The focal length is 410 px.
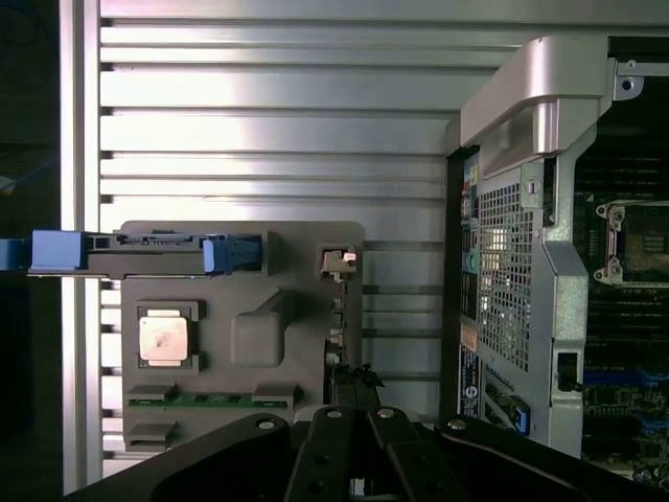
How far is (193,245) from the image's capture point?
220 millimetres

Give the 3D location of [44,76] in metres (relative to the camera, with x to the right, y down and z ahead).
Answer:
(-0.852, -0.527, 1.199)

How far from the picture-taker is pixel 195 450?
8.9cm

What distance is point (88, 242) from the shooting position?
220 millimetres

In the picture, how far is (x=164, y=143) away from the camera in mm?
375

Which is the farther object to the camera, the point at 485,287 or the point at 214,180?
the point at 214,180

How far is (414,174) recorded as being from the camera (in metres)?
0.372

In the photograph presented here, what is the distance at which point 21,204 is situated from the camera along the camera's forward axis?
1216mm

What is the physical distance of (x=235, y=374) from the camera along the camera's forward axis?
37.2cm

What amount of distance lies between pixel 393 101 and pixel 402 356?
0.757 feet

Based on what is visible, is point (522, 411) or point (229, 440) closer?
point (229, 440)

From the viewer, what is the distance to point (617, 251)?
1.149ft

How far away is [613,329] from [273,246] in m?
0.302

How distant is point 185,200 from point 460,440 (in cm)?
33.9

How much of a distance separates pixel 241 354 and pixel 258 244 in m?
0.116

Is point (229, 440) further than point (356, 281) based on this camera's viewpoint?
No

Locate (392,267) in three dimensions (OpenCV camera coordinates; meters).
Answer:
(0.054, 0.010, 0.375)

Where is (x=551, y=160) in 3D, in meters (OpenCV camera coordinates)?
(0.117, -0.051, 0.219)

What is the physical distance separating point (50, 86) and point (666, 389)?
5.035ft

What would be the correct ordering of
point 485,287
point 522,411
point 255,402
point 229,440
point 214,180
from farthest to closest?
point 214,180
point 255,402
point 485,287
point 522,411
point 229,440

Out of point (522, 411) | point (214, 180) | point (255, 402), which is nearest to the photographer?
point (522, 411)

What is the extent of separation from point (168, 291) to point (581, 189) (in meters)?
0.372

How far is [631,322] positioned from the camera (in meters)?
0.353
